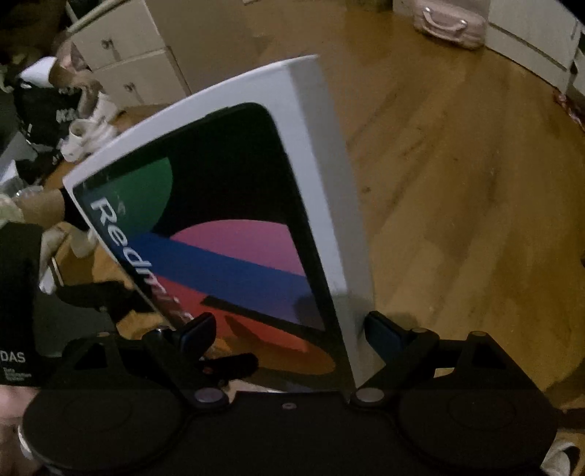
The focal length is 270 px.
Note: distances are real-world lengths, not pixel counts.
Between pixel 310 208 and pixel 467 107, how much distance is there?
649 millimetres

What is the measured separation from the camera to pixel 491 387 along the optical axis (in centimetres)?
4.7

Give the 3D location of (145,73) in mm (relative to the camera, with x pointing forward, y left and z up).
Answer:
(458, 319, 392)

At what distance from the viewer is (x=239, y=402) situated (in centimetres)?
5.3

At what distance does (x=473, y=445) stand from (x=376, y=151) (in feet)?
1.579

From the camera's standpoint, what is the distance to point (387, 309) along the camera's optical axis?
338 millimetres

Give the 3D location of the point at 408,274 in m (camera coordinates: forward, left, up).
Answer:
(0.353, -0.170, -0.037)

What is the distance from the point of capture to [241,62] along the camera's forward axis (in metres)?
0.610

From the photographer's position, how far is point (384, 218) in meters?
0.392

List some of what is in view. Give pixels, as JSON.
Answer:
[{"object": "pink bag", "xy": [449, 22]}]

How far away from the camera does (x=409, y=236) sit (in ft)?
1.230

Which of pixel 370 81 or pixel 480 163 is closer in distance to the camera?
pixel 480 163

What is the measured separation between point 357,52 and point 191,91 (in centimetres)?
47.5

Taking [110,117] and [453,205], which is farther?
[110,117]

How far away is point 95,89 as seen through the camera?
575 mm

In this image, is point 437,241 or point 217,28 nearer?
point 437,241

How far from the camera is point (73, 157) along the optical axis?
596 mm

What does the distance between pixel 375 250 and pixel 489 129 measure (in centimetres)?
42.4
